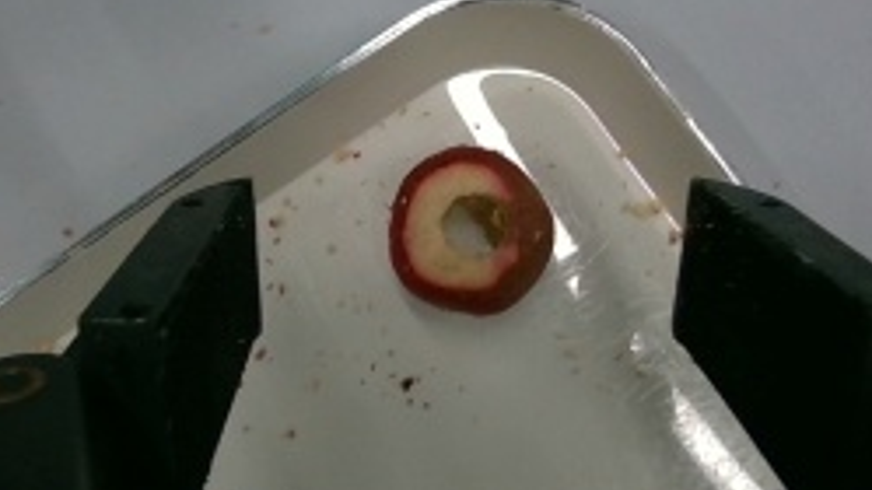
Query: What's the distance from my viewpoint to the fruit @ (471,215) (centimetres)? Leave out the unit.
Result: 13.2
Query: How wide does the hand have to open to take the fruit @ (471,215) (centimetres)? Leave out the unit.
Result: 2.7
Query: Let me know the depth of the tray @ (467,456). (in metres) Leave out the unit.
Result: 0.138
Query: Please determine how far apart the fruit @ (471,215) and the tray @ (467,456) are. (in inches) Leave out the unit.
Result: 1.8
